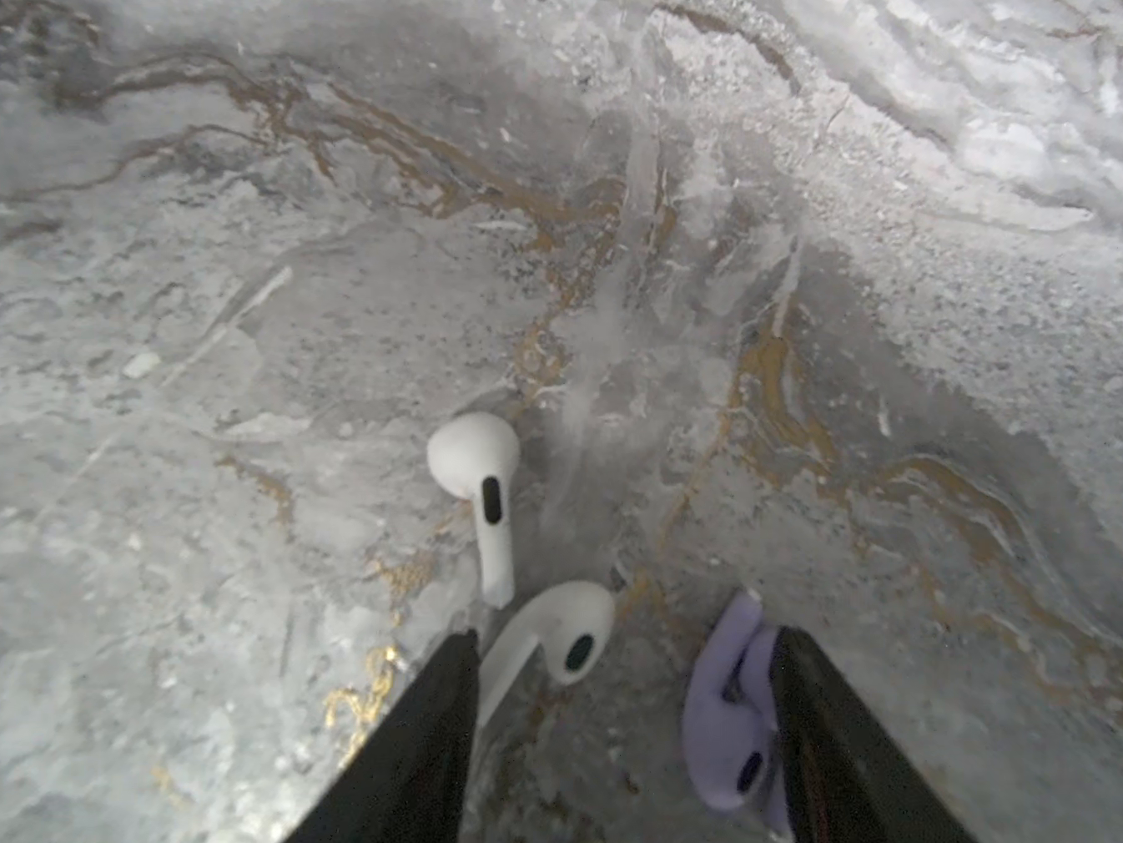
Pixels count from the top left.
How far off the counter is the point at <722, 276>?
About 0.0cm.
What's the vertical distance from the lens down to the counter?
About 11.6cm.
